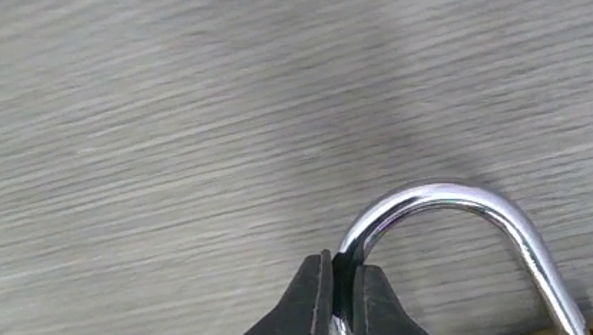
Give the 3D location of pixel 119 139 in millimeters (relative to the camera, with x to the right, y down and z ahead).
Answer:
(-52, -8, 192)

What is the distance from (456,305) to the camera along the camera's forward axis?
0.18 meters

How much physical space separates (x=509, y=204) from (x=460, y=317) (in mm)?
38

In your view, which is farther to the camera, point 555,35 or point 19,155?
point 19,155

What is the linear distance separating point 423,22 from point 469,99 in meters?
0.02

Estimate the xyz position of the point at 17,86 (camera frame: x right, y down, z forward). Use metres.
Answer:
(-0.083, -0.024, 0.197)

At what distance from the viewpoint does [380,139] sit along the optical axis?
6.76 inches

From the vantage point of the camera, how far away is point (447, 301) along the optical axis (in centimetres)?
17.7

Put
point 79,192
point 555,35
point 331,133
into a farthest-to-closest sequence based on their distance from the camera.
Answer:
1. point 79,192
2. point 331,133
3. point 555,35

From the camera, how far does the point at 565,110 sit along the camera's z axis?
157 mm

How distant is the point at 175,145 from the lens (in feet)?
0.62

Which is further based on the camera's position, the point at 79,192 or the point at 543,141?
the point at 79,192

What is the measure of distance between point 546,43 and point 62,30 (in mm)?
136

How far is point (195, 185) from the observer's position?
0.621ft

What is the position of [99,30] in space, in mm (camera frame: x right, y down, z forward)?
(-56, -39, 186)

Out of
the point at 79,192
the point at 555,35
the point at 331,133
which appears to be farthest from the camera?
the point at 79,192

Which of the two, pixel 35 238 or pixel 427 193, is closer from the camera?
pixel 427 193

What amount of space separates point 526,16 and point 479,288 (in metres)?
0.08

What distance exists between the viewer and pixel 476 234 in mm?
170

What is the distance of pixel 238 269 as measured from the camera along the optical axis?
0.19 meters

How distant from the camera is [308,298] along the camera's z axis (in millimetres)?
113

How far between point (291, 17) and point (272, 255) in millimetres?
69

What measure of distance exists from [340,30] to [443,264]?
0.07 metres
